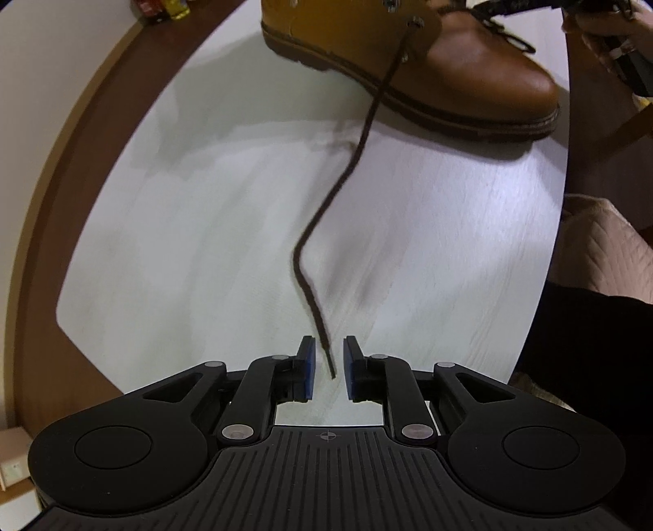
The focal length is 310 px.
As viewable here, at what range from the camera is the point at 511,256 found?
0.192 metres

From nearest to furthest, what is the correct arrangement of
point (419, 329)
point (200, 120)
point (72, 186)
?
point (419, 329)
point (200, 120)
point (72, 186)

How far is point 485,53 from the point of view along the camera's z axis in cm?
15.9

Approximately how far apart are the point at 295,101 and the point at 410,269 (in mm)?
164

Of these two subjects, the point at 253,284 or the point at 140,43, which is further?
the point at 140,43

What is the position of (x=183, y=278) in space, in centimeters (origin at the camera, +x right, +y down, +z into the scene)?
(-10.8, 0.7, 21.6)

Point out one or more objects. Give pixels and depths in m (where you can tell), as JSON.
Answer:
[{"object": "dark brown braided lace", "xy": [322, 210]}, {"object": "metal eyelet", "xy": [416, 22]}, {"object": "tan leather boot", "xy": [469, 69]}, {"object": "pale wood-grain table", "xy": [203, 244], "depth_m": 0.217}]

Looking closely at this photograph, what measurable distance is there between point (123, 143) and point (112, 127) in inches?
6.61

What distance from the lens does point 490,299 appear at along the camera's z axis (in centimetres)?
19.0

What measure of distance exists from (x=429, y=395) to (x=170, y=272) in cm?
20.8

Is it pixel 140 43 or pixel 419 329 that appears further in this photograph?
pixel 140 43

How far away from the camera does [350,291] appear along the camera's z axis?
7.88 inches

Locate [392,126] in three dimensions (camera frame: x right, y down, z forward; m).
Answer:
(0.052, -0.109, 0.213)

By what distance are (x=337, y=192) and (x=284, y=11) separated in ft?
0.484

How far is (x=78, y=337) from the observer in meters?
0.218

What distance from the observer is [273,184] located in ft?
0.716

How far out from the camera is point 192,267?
216 mm

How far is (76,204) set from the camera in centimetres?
102.4
